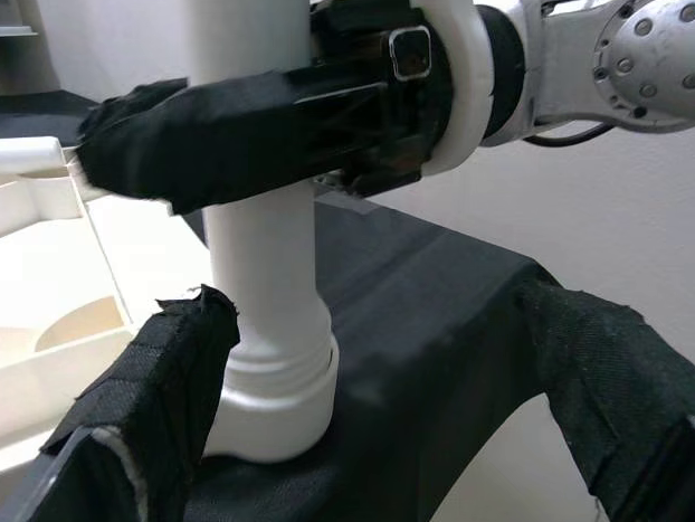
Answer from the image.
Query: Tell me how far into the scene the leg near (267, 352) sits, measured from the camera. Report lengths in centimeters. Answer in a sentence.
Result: Measured from the camera, the leg near (267, 352) is 18.8 cm away.
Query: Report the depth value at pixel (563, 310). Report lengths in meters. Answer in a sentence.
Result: Seen from the camera, pixel (563, 310) lies at a depth of 0.085 m.
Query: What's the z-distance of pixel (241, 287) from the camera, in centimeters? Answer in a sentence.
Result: The camera sees pixel (241, 287) at a depth of 17.5 cm.
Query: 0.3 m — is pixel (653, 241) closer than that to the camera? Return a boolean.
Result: False
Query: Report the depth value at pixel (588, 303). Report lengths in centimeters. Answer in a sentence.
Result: In this image, the depth of pixel (588, 303) is roughly 8.4 cm.
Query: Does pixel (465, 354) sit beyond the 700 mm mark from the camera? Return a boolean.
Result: False
